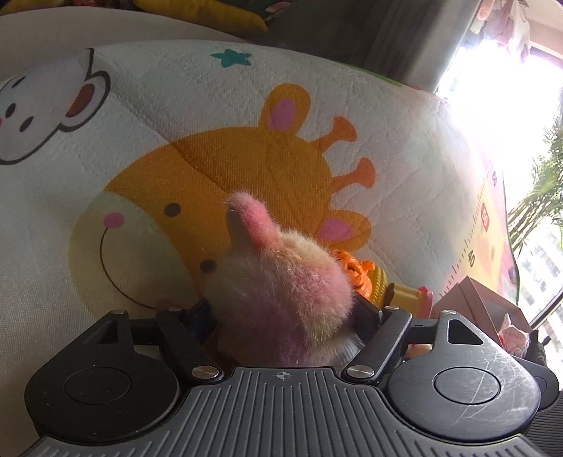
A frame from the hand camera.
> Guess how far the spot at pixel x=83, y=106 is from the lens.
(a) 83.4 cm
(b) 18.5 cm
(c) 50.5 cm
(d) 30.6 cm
b
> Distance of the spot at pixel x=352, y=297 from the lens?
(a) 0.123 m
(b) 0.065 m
a
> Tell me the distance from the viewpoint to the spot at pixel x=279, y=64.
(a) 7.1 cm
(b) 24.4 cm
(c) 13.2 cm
b
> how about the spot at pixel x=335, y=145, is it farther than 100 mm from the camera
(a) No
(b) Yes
b
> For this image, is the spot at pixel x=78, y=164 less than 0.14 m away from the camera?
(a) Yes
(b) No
b
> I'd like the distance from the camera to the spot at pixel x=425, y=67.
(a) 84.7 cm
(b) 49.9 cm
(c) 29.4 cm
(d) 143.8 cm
b
